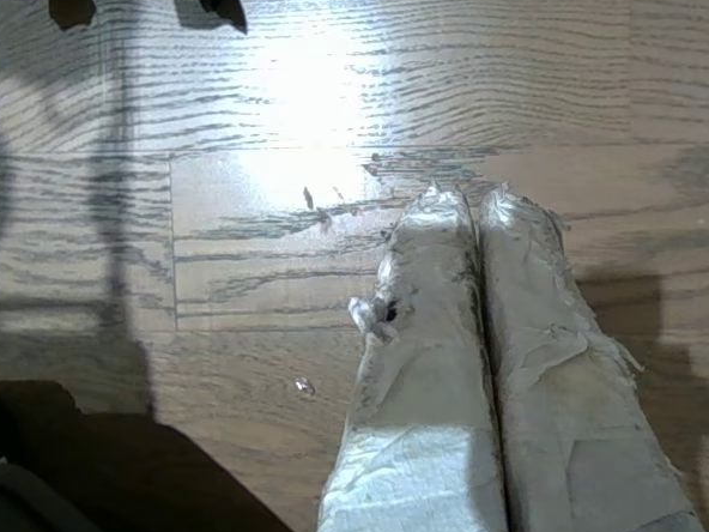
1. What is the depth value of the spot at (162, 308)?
56.7 centimeters
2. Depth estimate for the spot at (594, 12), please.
51.6 centimeters
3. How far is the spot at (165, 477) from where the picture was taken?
57.9 centimeters
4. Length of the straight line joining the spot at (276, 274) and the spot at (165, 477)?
17.2 centimeters
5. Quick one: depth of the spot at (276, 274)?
55.6 centimeters
